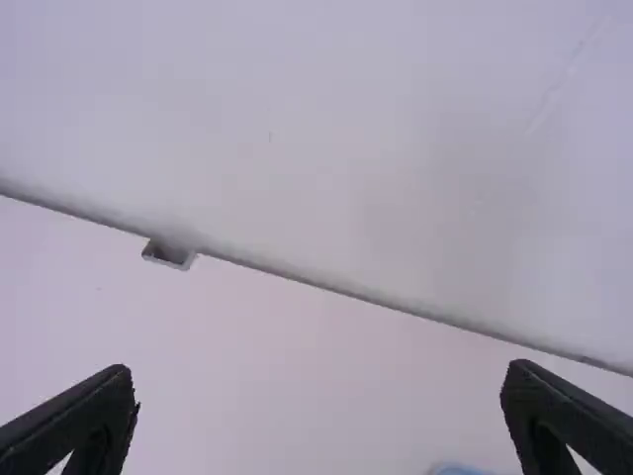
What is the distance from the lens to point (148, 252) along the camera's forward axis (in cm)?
50.1

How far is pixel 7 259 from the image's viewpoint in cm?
46.2

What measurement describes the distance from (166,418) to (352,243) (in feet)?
0.884

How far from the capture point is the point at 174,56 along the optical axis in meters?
0.335

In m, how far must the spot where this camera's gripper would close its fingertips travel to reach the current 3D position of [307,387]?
0.355

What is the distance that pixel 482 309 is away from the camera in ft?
1.602

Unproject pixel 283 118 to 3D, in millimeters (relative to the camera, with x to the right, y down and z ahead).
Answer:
(-31, -113, 355)

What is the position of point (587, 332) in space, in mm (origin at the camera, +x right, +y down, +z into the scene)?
(333, 111, 475)

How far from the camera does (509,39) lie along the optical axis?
0.880ft

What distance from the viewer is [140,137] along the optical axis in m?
0.412

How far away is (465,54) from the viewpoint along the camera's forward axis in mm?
282

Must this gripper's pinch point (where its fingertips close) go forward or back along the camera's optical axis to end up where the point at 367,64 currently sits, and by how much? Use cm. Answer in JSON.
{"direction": "forward", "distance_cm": 20.8}

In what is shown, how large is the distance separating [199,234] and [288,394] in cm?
23.4

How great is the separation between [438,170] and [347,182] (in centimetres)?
8.9

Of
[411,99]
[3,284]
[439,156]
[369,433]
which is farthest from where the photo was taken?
[3,284]

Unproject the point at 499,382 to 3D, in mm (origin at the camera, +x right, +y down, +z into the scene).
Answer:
(220, 169, 464)

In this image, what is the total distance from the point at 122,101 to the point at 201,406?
12.55 inches

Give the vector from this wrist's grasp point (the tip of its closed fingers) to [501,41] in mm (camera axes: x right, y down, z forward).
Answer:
(129, -176, 175)

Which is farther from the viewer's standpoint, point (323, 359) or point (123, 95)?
point (323, 359)

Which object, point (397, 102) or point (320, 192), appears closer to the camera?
point (397, 102)

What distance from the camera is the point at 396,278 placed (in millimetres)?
483

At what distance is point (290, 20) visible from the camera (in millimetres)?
291

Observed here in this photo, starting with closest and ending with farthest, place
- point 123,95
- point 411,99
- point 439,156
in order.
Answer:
1. point 411,99
2. point 439,156
3. point 123,95

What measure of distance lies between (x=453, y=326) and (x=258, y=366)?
270 millimetres

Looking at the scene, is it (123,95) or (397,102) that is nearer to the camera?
(397,102)

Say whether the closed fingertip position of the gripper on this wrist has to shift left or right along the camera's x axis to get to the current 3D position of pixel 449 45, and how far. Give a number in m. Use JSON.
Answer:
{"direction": "right", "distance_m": 0.095}

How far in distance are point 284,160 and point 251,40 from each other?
117mm
